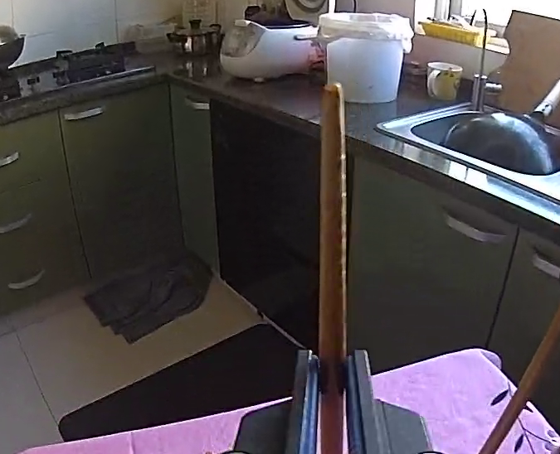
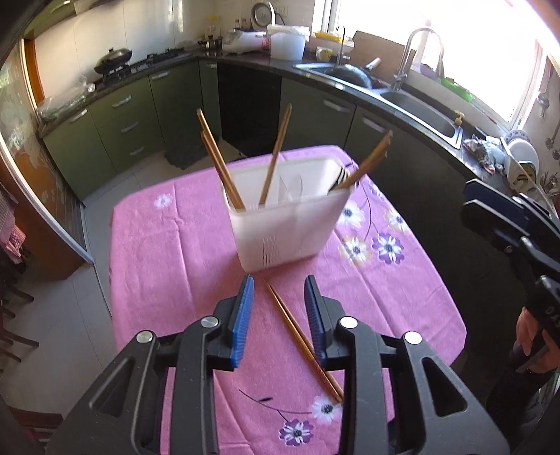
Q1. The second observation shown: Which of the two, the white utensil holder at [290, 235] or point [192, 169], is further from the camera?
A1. Of the white utensil holder at [290, 235] and point [192, 169], the one with the larger depth is point [192, 169].

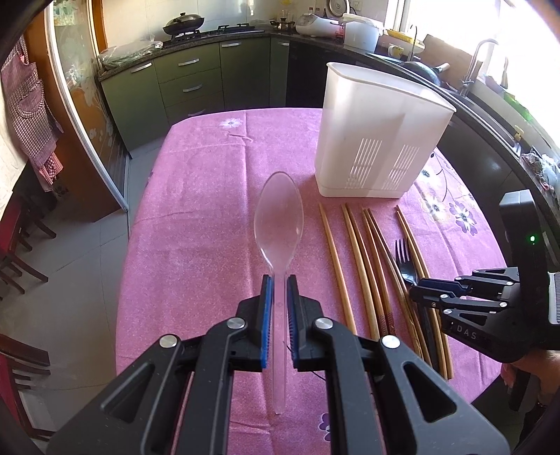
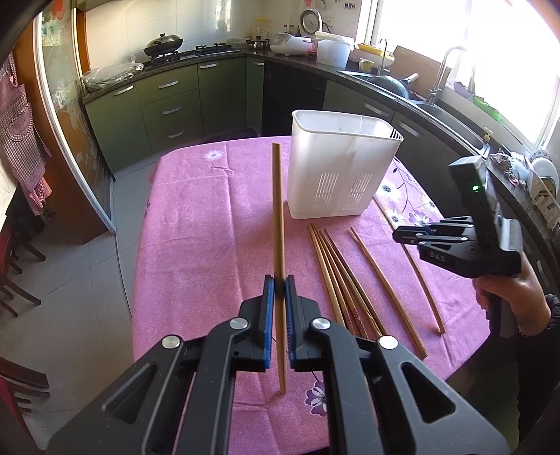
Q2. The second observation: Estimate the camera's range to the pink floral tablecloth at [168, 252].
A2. The pink floral tablecloth at [168, 252] has a depth from the camera of 0.34 metres.

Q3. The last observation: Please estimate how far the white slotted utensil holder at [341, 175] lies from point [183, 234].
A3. The white slotted utensil holder at [341, 175] and point [183, 234] are 0.24 metres apart.

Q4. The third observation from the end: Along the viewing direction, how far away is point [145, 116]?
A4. Looking through the camera, point [145, 116] is about 1.20 metres away.

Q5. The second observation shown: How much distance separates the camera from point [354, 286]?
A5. The depth of point [354, 286] is 0.32 metres.

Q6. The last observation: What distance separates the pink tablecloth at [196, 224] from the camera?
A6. The estimated depth of the pink tablecloth at [196, 224] from the camera is 0.32 metres.

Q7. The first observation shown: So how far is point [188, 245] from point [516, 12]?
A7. The 3D distance between point [188, 245] and point [516, 12] comes to 1.44 metres.

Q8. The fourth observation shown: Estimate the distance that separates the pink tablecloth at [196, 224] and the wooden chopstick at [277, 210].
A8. Straight-line distance, the pink tablecloth at [196, 224] to the wooden chopstick at [277, 210]: 0.23 metres.

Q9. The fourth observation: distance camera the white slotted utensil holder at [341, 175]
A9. The distance from the camera to the white slotted utensil holder at [341, 175] comes out to 0.27 metres.

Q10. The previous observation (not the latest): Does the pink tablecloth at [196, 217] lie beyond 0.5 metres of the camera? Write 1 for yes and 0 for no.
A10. 0

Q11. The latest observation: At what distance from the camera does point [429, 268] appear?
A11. The depth of point [429, 268] is 0.30 metres.

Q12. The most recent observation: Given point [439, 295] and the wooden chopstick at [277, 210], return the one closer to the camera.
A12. Between point [439, 295] and the wooden chopstick at [277, 210], the one more in the foreground is the wooden chopstick at [277, 210].

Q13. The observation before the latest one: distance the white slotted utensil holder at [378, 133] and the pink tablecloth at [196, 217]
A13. The Euclidean distance from the white slotted utensil holder at [378, 133] to the pink tablecloth at [196, 217] measures 0.22 metres.

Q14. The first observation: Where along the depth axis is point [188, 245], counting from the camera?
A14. The camera is separated from point [188, 245] by 2.00 metres.

